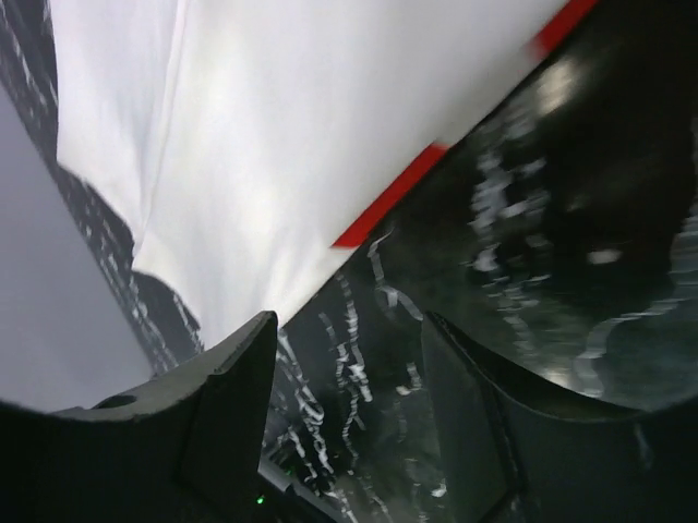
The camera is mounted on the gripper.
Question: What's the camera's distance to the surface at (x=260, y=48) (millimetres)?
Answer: It's about 165 millimetres away.

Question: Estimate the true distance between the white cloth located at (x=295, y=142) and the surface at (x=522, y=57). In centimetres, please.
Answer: That's roughly 9.7 centimetres.

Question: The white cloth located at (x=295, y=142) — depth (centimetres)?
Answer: Close to 17.7 centimetres.

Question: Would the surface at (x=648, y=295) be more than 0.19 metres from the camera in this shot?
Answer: No.

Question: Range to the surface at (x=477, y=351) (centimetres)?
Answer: Somewhere near 10.6 centimetres.

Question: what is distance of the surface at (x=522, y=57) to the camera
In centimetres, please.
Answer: 10.6 centimetres.

